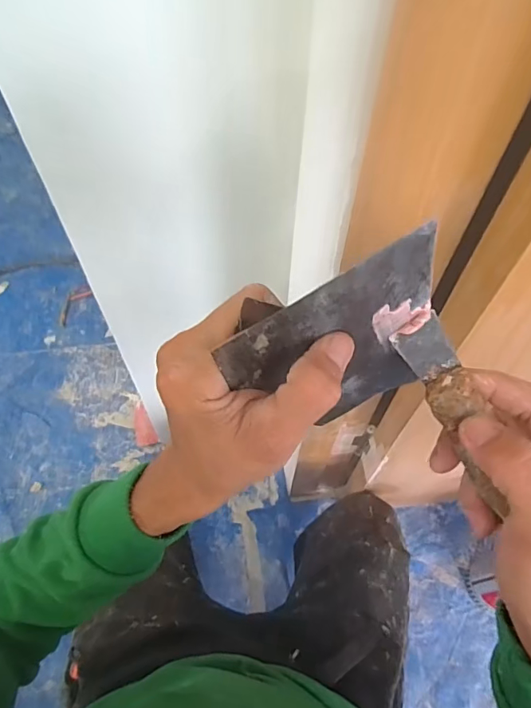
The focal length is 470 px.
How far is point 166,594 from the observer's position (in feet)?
2.054

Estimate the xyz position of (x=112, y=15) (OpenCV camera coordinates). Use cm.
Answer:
(-11.3, -24.2, 36.1)

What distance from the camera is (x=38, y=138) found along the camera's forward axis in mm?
409

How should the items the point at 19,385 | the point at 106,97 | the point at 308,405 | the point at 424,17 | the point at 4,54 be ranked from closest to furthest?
the point at 308,405 → the point at 424,17 → the point at 4,54 → the point at 106,97 → the point at 19,385

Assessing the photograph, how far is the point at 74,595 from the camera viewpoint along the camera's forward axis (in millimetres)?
272

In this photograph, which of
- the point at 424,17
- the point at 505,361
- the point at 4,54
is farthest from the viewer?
the point at 505,361

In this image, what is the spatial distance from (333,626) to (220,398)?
48.8cm

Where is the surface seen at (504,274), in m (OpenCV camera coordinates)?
(0.171, -0.054, 0.350)

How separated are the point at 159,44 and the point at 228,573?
31.19 inches

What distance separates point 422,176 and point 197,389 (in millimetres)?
217

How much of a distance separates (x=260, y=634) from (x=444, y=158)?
55.0 centimetres

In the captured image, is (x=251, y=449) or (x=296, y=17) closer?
(x=251, y=449)

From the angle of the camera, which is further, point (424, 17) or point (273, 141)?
point (273, 141)

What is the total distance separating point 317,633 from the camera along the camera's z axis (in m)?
0.555

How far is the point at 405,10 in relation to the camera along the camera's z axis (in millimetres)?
238

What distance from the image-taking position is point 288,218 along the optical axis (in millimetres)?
531

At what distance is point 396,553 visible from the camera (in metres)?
0.650

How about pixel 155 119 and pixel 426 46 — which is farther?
pixel 155 119

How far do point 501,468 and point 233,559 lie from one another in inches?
29.76

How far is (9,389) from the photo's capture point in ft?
3.454

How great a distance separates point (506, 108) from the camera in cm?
29.9

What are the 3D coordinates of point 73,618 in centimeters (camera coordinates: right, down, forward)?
(-12.2, 16.8, 27.8)

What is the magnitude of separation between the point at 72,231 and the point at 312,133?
0.842 feet
